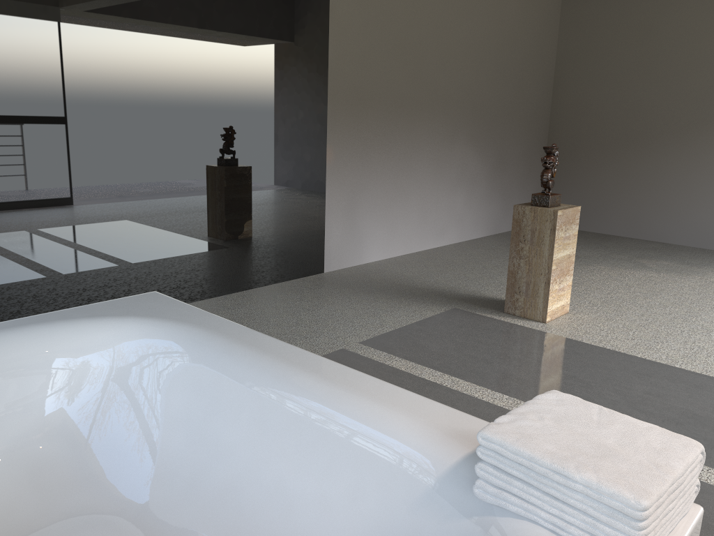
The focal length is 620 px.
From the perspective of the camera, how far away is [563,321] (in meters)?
3.84

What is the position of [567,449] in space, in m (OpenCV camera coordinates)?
(0.37, 0.33, 1.10)

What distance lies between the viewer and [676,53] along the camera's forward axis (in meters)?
6.22

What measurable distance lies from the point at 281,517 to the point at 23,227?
7.59 feet

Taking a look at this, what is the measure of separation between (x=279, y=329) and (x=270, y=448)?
6.15 feet

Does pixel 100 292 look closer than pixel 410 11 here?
Yes

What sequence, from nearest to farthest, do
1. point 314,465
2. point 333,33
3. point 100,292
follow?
point 314,465 < point 100,292 < point 333,33

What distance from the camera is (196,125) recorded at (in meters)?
3.77

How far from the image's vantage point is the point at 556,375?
3007 mm

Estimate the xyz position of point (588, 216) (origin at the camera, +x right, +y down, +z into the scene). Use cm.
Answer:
(264, -52, 707)

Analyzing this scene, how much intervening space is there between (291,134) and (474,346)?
6.55ft

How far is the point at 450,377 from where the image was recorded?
2.95m

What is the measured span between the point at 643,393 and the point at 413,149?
3.11 meters

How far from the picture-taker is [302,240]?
460 centimetres

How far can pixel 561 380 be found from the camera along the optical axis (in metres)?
2.96

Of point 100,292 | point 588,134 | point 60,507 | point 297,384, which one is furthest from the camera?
point 588,134

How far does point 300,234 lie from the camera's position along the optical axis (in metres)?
4.57

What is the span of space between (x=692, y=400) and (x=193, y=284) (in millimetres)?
2851

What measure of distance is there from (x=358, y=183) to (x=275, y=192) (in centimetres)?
87

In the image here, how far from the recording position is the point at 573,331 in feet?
12.0

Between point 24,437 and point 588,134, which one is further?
point 588,134

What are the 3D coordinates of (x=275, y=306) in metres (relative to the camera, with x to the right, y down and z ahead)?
(-0.52, 0.28, 3.96)

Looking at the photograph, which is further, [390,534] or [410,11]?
[410,11]
